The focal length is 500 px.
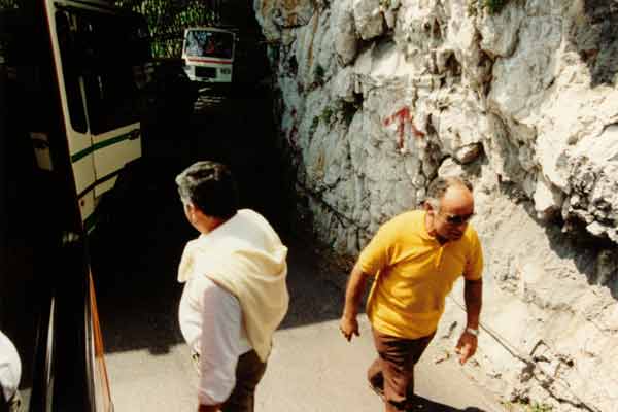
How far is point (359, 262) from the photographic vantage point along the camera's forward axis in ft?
10.2

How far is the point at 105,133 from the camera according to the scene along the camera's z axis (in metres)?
5.93

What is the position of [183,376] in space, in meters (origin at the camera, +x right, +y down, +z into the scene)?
(-1.09, 1.49, 4.39)

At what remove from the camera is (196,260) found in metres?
2.29

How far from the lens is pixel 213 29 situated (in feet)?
49.9

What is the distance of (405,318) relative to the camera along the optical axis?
3.21m

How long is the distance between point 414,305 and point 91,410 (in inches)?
75.4

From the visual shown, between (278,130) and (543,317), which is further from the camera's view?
(278,130)

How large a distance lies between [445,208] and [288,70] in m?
8.08

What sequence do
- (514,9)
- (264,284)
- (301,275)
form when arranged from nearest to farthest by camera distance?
(264,284) < (514,9) < (301,275)

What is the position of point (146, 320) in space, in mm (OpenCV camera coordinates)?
(-1690, 1196, 5250)

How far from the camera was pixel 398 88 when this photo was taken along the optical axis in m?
5.64

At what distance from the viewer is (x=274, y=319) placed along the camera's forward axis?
8.02ft

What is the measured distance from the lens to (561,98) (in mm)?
3549

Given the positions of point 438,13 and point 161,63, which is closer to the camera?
point 438,13

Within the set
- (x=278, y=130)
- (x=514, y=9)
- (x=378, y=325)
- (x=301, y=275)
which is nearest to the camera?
(x=378, y=325)

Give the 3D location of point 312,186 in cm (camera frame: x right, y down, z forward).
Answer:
(6, -30, 798)

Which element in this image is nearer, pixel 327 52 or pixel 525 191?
pixel 525 191

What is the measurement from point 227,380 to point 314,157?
5938mm

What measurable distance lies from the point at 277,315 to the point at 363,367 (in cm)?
244

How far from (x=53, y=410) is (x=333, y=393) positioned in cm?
271

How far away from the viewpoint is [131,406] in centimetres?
398

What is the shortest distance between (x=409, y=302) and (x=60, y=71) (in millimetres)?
4095
